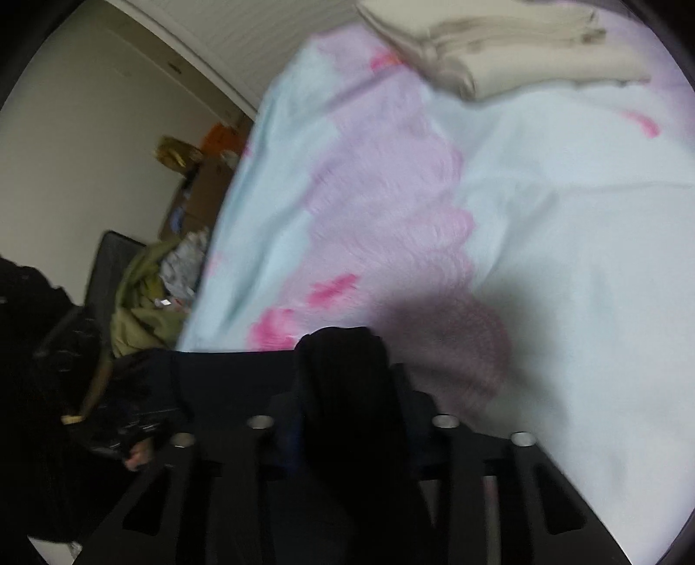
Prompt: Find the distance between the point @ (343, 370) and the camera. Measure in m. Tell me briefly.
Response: It's 0.090 meters away.

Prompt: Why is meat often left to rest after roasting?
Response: To keep its juices in

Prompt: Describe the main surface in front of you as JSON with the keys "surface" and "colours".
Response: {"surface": "patterned cloth", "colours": ["white", "light blue", "lilac", "pink"]}

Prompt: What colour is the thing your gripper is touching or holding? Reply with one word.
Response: Black

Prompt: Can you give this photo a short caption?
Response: Gripper over a patterned bedsheet

